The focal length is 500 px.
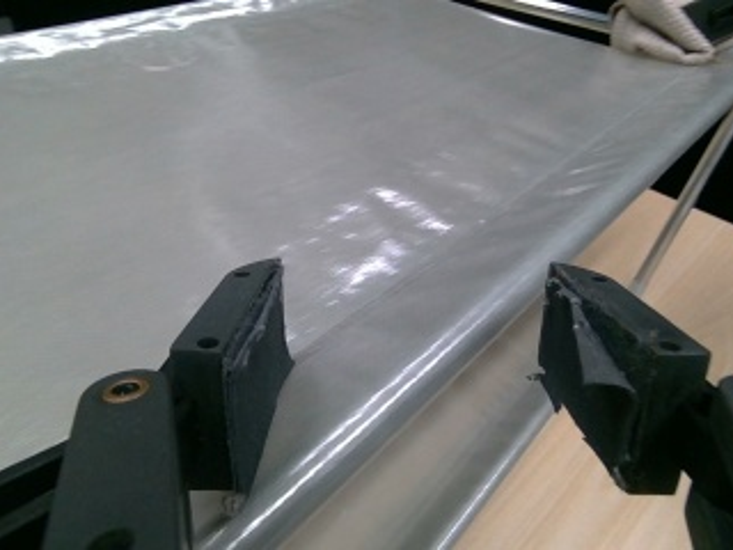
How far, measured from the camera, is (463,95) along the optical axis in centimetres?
27.4

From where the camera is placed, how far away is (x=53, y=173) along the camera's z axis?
0.707 ft

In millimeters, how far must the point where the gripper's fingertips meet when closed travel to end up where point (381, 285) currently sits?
49

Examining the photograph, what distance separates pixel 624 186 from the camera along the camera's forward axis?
180mm

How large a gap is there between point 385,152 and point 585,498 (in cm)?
21.2

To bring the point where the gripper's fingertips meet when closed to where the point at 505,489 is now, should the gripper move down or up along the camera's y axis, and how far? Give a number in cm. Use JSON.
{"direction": "down", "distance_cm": 11.1}

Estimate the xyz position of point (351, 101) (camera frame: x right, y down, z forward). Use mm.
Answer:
(-8, -95, 272)

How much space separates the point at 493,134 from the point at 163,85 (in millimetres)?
184

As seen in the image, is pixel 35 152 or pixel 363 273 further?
pixel 35 152

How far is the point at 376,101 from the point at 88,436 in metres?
0.243

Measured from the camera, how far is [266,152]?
0.231 m

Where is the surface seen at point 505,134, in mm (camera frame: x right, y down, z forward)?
(68, -70, 244)

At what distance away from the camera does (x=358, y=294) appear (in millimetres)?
155

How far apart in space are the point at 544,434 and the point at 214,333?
26.9 centimetres

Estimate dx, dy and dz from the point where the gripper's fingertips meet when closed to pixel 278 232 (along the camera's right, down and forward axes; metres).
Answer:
(-0.044, -0.022, 0.071)

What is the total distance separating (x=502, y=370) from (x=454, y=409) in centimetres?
4.7

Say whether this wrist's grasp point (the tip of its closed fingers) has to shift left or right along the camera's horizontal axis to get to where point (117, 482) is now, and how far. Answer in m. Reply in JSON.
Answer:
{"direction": "left", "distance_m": 0.039}

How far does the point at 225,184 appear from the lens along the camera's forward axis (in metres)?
0.209

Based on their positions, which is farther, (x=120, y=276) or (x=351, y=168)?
(x=351, y=168)

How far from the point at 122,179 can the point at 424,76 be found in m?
0.177

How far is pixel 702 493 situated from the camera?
66 millimetres

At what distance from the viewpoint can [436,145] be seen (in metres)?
0.238

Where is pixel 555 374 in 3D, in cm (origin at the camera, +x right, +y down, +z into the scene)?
(3.5, 1.9, 9.2)

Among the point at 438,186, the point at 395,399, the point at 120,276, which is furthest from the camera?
the point at 438,186

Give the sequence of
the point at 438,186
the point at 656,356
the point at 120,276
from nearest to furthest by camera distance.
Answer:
the point at 656,356
the point at 120,276
the point at 438,186

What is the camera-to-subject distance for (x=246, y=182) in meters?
0.211
